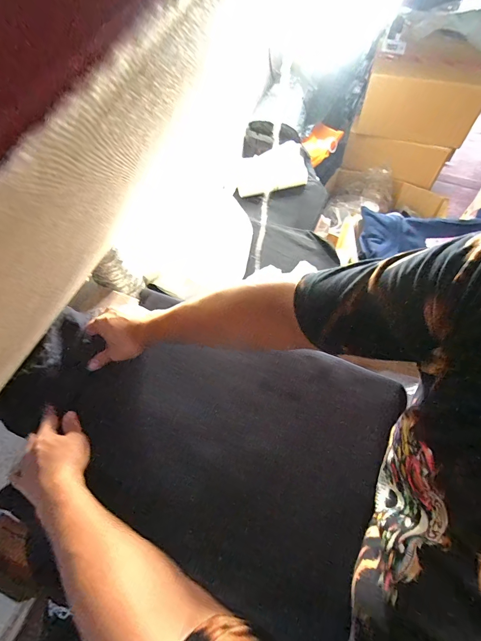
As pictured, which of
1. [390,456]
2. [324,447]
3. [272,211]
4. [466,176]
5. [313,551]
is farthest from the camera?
[466,176]

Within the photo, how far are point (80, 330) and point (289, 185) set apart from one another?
93.9 cm

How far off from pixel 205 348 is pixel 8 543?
0.587 metres

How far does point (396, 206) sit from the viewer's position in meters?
1.648

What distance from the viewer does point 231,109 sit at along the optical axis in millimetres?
1363

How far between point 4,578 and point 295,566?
21.81 inches

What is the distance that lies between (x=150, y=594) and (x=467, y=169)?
273.7 cm

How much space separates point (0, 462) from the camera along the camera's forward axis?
57.3 centimetres

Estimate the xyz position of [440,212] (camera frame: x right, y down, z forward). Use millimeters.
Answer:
(1034, -551, 1675)

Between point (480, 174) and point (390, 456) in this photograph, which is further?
point (480, 174)

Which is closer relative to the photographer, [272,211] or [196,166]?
[272,211]

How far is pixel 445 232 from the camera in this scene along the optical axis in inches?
38.25

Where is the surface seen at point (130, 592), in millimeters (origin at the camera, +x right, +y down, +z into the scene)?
(-92, 229, 257)

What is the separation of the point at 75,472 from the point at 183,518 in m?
0.154

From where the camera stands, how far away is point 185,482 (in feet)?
1.474

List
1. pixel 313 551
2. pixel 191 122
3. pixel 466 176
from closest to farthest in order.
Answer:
pixel 313 551 → pixel 191 122 → pixel 466 176

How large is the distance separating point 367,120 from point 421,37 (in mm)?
395

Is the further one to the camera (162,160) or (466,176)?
(466,176)

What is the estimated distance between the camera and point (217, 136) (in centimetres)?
144.5

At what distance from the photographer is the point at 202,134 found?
4.824ft

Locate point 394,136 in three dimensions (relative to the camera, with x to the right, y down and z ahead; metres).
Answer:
(0.669, -0.793, 1.426)

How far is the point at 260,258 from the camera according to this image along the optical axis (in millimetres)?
975

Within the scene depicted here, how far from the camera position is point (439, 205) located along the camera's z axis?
1.578 meters
